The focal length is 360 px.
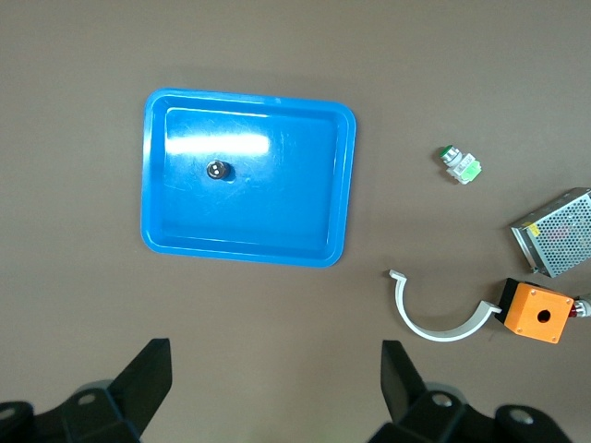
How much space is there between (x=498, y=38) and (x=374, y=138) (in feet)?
0.811

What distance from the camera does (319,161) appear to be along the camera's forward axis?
59.0 centimetres

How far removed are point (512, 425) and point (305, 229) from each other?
0.518m

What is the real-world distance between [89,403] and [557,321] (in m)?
0.663

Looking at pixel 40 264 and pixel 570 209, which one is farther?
pixel 40 264

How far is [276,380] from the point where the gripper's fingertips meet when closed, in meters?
0.529

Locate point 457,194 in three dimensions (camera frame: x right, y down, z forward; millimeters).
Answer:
(266, -52, 595)

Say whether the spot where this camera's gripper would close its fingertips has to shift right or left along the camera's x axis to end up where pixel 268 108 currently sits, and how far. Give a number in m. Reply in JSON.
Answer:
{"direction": "left", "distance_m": 0.037}

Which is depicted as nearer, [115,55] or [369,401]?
[115,55]

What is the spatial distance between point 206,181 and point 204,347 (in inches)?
11.63

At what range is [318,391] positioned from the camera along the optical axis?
2.123ft

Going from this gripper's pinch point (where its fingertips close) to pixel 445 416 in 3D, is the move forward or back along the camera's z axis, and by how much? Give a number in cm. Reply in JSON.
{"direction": "back", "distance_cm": 6.7}

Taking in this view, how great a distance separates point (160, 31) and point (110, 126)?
173 millimetres

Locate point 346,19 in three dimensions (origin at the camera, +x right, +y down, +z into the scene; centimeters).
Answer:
(7.6, -32.4, 56.0)

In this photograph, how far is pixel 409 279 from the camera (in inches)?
24.27

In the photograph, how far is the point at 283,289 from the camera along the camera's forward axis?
62.2 centimetres

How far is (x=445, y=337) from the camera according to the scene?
0.608 meters

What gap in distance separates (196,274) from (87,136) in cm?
29.3

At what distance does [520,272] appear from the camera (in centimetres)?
61.3

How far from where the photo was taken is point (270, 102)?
0.554 meters

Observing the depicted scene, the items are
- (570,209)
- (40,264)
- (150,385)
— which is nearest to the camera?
(150,385)

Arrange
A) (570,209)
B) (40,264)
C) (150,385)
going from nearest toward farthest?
(150,385) → (570,209) → (40,264)

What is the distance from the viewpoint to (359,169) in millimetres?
592

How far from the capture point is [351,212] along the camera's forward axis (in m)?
0.602

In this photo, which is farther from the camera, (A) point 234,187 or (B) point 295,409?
(B) point 295,409

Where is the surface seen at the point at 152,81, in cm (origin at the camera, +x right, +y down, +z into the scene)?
(-23.6, -23.3, 57.7)

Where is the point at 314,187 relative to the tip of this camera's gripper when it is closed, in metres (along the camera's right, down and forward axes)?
(0.037, -0.125, 0.432)
